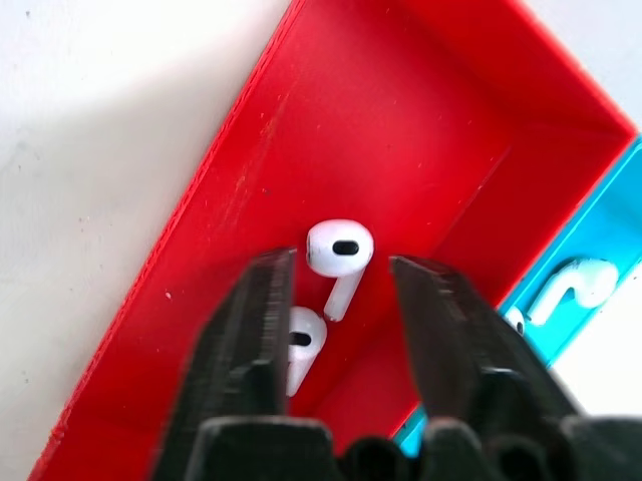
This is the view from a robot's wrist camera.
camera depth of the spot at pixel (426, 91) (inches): 4.1
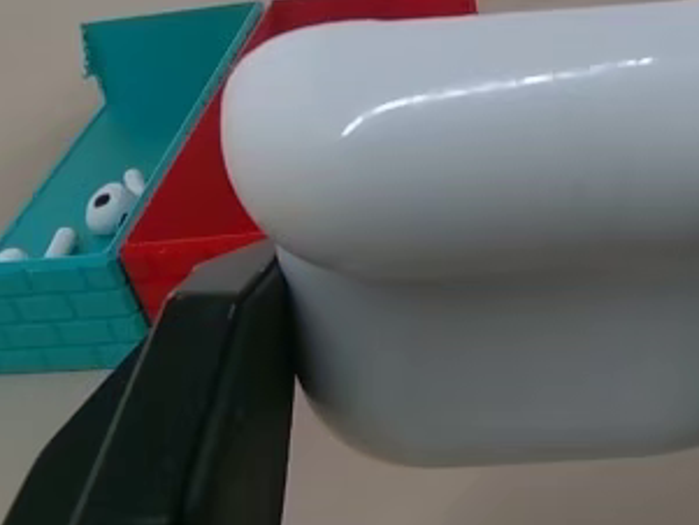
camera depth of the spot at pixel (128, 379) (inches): 2.9
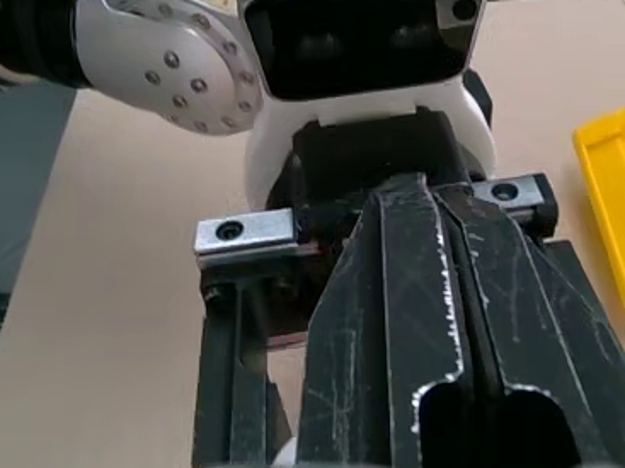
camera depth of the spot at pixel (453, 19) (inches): 4.3
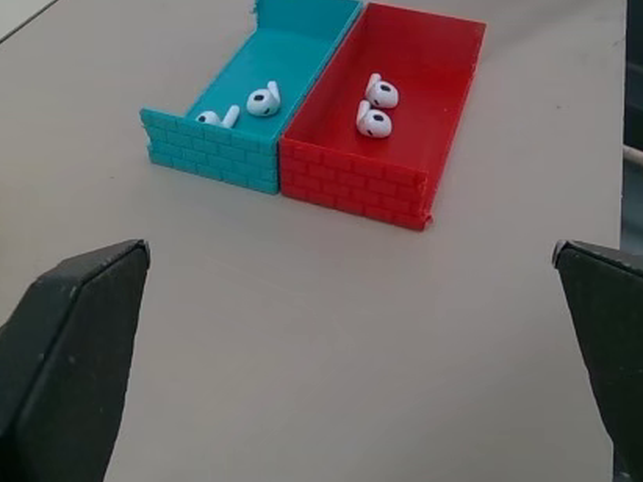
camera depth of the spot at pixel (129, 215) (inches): 11.2
